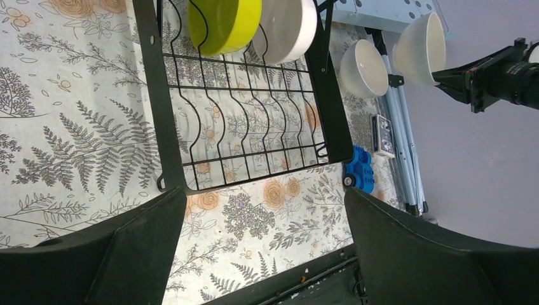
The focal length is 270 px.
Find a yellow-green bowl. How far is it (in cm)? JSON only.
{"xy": [232, 15], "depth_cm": 28.6}
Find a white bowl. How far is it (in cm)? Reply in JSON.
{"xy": [363, 72], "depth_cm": 56.1}
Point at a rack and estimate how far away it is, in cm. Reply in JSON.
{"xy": [253, 114], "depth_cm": 40.4}
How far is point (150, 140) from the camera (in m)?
0.302
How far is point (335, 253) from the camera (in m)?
0.466
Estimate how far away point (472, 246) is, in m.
0.065
